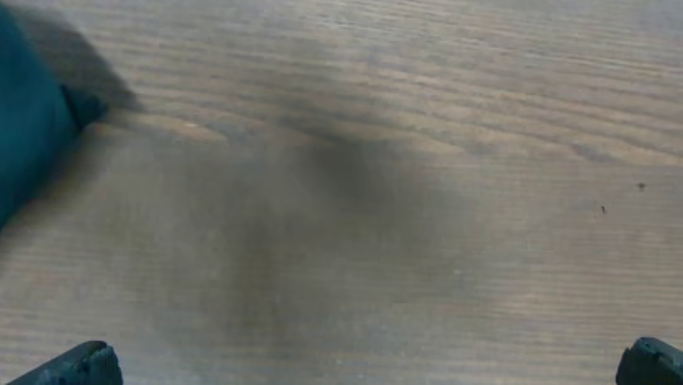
Q: How much distance separates the camera from pixel (398,225)?
A: Roughly 33.6 cm from the viewpoint.
Q: Find the distance between pixel (257,185) and the camera.
A: Close to 33.8 cm.
Q: Which one is deeper in the image, pixel (388,51) or pixel (411,259)?
A: Pixel (388,51) lies farther out.
Q: Estimate the camera's range to pixel (271,248).
A: Estimated at 32.3 cm.
Q: Give me the depth of pixel (158,158).
A: The camera is 33.9 cm from pixel (158,158).
Q: how far apart pixel (257,185) and pixel (271,248)
A: Just about 4.1 cm.
Q: distance from camera to pixel (262,302)?
A: Its depth is about 31.1 cm.
